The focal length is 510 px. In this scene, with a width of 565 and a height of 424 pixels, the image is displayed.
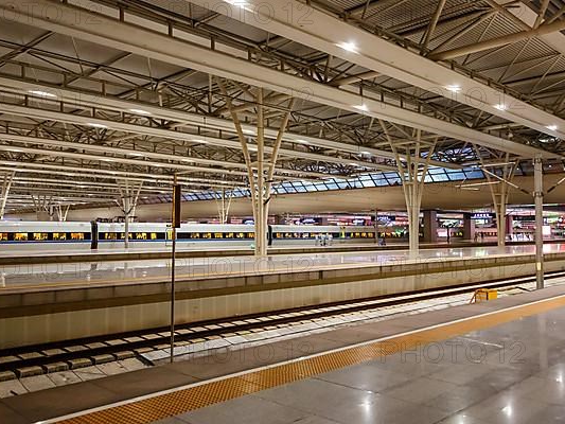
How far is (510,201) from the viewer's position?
42.9 meters

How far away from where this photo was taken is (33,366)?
27.0 ft

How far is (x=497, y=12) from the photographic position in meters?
9.67

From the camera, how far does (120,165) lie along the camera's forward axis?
3643cm

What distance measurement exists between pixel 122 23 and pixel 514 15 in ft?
23.3

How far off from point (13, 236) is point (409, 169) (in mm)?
21753

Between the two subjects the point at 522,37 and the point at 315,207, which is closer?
the point at 522,37

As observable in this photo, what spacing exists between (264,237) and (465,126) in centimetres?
906

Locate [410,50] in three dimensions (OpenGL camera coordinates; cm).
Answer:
(258, 325, -1030)

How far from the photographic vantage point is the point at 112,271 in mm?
14058

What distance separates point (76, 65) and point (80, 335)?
340 inches

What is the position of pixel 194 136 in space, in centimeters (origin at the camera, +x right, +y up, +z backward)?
(-372, 320, -2148)

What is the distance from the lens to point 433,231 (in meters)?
54.3

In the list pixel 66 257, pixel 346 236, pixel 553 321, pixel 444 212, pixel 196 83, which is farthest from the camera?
pixel 444 212

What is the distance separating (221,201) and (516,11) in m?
48.9

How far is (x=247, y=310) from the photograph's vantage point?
44.0 ft

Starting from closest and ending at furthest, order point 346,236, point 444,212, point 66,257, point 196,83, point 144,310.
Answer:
point 144,310 < point 196,83 < point 66,257 < point 346,236 < point 444,212

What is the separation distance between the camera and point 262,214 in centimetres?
2049

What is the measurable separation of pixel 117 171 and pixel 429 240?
3381 centimetres

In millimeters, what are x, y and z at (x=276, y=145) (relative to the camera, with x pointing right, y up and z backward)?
(-250, 2574, -19796)

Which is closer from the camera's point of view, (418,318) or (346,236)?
(418,318)

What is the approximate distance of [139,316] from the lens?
11073mm

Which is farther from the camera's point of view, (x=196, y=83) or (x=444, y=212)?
(x=444, y=212)
